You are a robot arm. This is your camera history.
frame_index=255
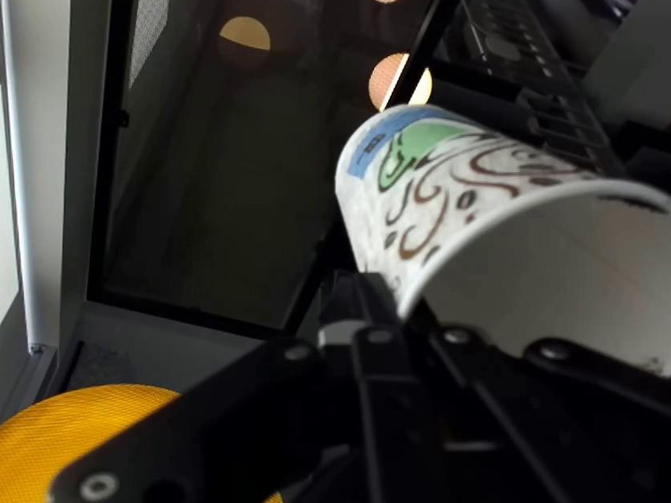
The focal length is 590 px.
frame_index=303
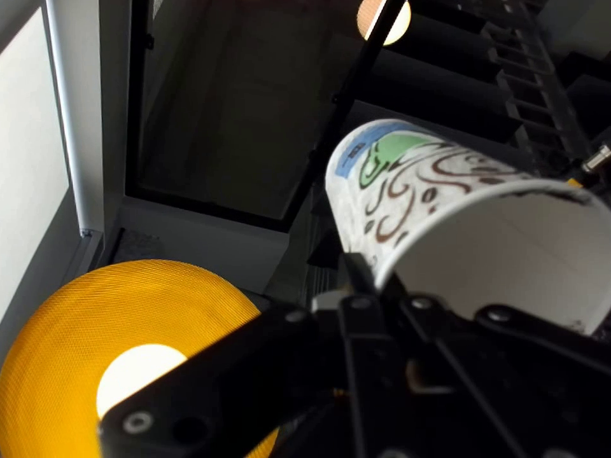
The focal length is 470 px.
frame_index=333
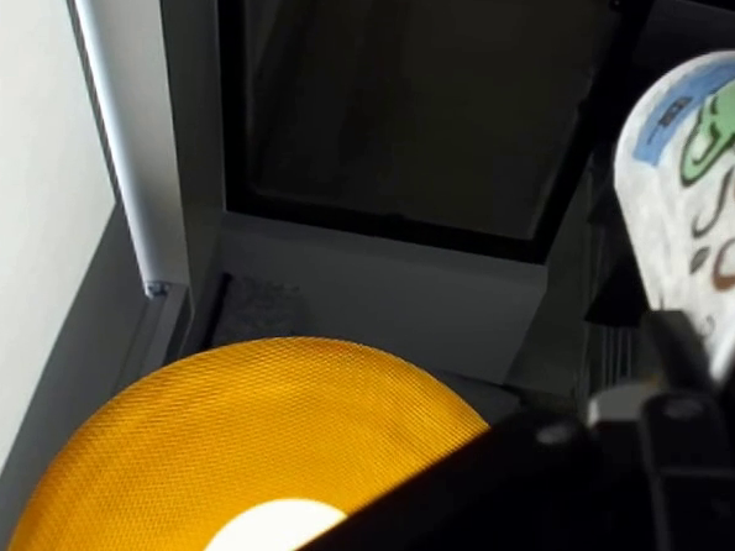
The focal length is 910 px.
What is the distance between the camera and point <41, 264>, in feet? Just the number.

3.9

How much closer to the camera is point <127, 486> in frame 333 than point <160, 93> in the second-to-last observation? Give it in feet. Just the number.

1.9

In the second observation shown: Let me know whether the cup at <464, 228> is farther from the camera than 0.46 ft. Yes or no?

Yes.

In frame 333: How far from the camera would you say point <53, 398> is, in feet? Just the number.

4.3

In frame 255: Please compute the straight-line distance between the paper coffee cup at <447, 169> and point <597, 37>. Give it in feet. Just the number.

15.9

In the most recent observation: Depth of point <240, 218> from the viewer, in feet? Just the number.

5.9

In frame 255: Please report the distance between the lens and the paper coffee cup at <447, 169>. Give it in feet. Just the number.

0.5

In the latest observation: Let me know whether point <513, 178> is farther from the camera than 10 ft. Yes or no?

No.

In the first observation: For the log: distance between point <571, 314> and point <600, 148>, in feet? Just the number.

11.8

